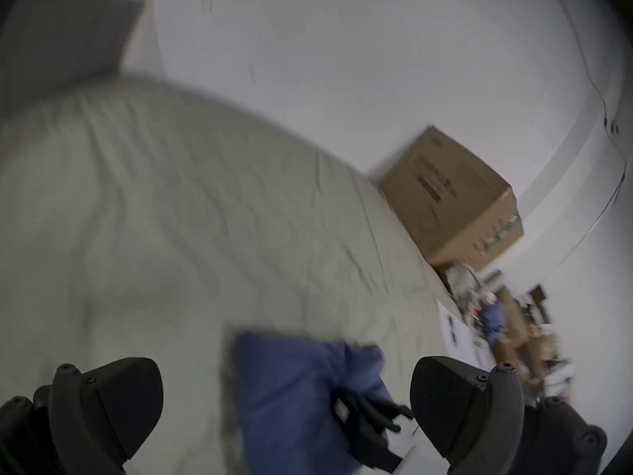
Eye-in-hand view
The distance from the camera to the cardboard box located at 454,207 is seventy-nine centimetres.
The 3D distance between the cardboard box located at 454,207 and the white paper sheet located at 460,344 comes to fifty-five centimetres.
